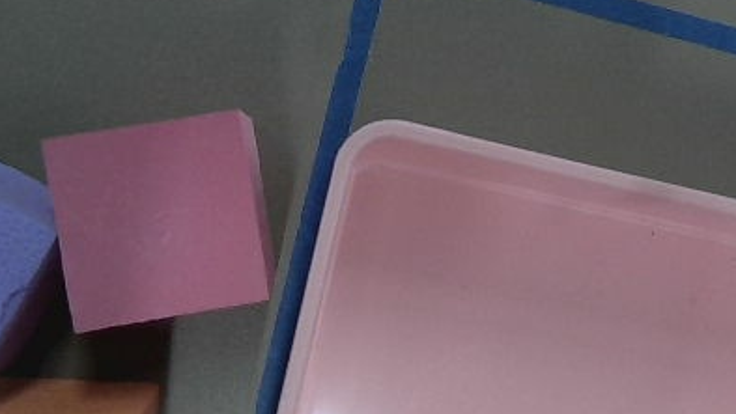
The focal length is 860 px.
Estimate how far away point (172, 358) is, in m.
0.317
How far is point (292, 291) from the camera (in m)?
0.320
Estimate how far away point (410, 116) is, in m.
0.320
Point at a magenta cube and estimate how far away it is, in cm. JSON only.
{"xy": [161, 209], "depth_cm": 25.2}
